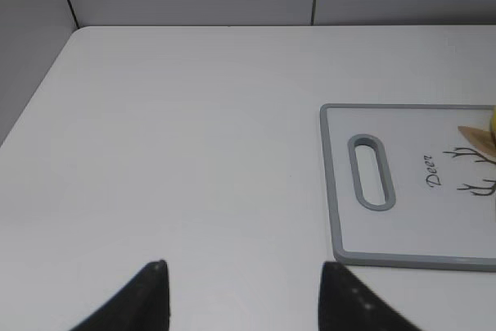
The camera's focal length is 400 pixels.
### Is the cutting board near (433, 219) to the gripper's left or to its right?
right

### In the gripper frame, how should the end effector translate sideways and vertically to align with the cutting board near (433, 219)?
19.0 cm right, then 9.9 cm down

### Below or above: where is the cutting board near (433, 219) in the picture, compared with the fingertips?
above

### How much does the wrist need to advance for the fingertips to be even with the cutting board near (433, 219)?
approx. 26.2 cm

